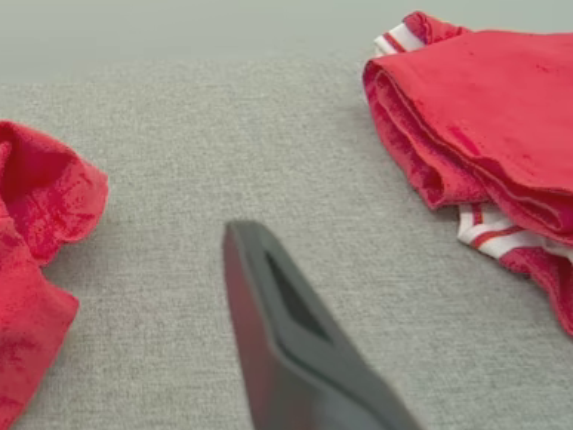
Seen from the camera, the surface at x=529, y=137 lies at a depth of 13.0 inches.
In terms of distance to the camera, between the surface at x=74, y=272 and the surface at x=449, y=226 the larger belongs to the surface at x=449, y=226.
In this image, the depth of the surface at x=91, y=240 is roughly 11.3 inches.
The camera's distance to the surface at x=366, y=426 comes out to 3.2 inches.
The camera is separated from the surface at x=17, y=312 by 8.0 inches.
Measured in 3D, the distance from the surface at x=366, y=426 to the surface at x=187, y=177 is 10.3 inches.
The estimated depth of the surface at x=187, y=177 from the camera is 13.1 inches.
